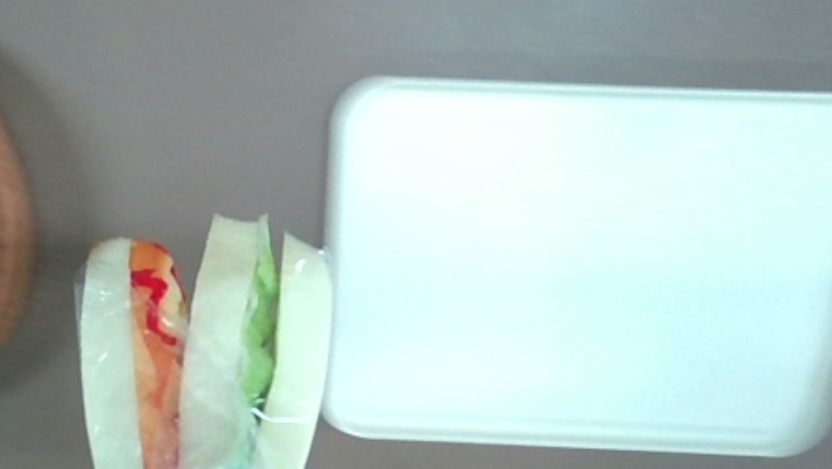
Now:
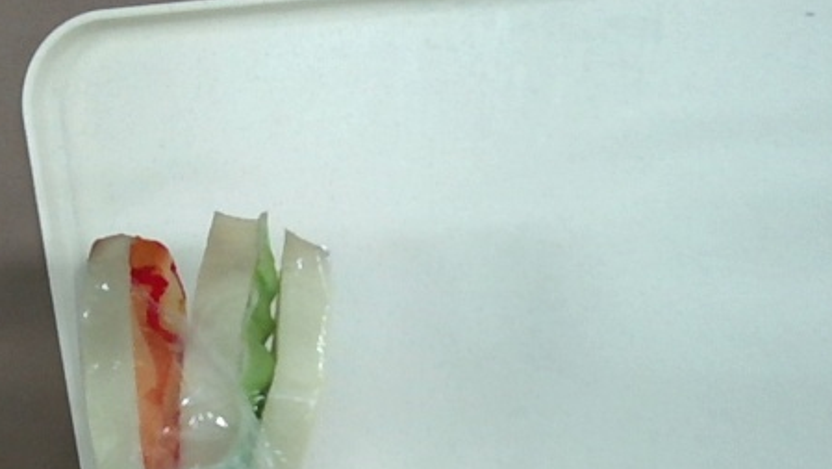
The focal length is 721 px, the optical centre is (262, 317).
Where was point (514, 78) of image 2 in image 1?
[611, 139]
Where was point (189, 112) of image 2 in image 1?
[435, 136]
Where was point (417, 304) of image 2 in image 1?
[539, 255]
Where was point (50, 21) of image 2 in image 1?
[368, 77]
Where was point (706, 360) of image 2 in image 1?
[691, 305]
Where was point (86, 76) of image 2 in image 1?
[383, 110]
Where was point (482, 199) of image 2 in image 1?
[584, 202]
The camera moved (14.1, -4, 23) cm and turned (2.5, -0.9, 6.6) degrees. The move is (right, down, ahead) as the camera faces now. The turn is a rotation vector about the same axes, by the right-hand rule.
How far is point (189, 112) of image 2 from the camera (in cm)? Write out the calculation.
In image 1: (435, 136)
Lens distortion: small
Corrected for the turn = (435, 136) rotated by (-2.5, 0.9, -6.6) degrees = (425, 149)
Shift in x = 425 - 189 = 236 px
Pixels from centre = 425 - 262 = 163 px
Depth = (focal length * move right - pixels from centre * move ahead) / shift = (721 * 14.1 - 163 * 23) / 236 = (10166.1 - 3749) / 236 = 6417.1 / 236 = 27.2 cm
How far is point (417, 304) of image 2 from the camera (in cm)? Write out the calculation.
In image 1: (539, 255)
Lens distortion: small
Corrected for the turn = (539, 255) rotated by (-2.5, 0.9, -6.6) degrees = (544, 254)
Shift in x = 544 - 417 = 127 px
Pixels from centre = 544 - 262 = 282 px
Depth = (focal length * move right - pixels from centre * move ahead) / shift = (721 * 14.1 - 282 * 23) / 127 = (10166.1 - 6486) / 127 = 3680.1 / 127 = 29.0 cm
